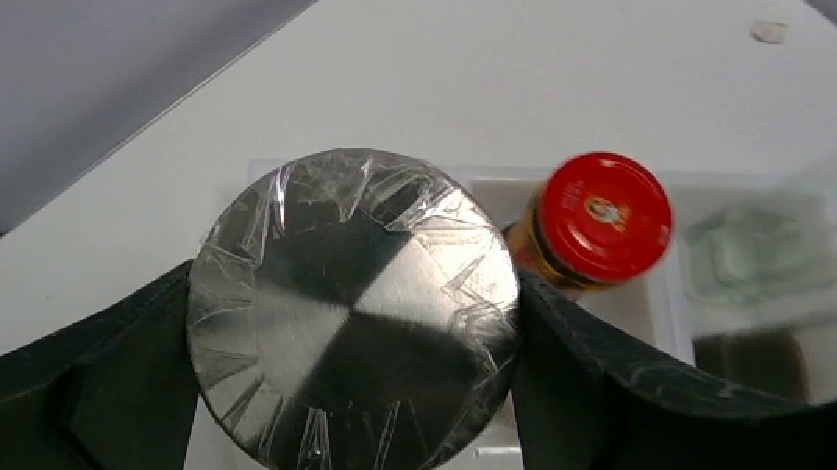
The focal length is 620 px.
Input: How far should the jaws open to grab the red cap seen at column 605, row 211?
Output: 6.3 cm
